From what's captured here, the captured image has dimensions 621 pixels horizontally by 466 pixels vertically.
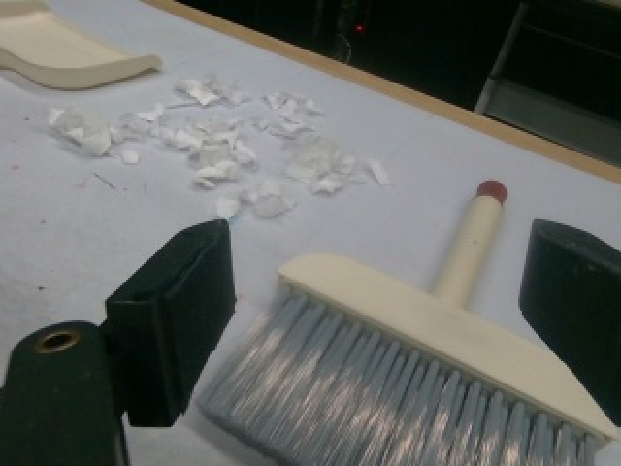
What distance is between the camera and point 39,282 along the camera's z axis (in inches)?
8.39

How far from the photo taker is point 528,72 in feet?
4.78

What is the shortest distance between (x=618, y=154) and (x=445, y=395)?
168.1 centimetres

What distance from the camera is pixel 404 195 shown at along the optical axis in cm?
31.2

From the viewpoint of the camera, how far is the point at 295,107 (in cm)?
39.6

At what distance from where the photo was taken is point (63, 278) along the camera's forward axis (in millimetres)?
216

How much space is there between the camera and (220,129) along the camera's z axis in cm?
34.5

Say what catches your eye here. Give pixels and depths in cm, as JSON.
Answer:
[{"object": "dustpan", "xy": [41, 45], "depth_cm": 41.6}, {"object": "scraps", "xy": [226, 146], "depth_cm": 32.7}, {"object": "brush", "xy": [439, 329], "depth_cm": 19.7}]

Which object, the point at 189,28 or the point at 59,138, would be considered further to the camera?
the point at 189,28

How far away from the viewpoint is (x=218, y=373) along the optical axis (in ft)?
0.62

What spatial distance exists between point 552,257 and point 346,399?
12.5cm

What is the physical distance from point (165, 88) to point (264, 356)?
289 mm

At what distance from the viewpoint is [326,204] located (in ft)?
0.95

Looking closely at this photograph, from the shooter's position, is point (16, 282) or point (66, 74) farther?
point (66, 74)

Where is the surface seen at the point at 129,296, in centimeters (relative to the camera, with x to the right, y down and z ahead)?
(-2.8, 1.0, 6.8)

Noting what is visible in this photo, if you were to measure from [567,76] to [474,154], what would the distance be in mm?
1339

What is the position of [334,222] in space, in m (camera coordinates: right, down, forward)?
(0.017, -0.007, 0.278)
